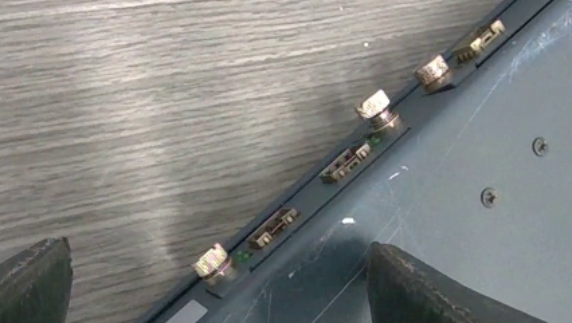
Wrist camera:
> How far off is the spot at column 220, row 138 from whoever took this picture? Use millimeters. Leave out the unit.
187
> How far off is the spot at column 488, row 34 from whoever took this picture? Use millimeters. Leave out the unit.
197
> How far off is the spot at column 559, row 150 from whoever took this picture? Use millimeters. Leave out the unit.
182
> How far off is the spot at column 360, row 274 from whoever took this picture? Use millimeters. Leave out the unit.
154
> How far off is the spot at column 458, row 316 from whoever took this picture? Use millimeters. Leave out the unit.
96
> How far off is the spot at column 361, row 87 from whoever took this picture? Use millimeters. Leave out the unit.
206
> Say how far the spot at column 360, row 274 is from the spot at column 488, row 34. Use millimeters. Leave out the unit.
95
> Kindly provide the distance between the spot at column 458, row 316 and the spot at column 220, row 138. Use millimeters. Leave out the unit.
108
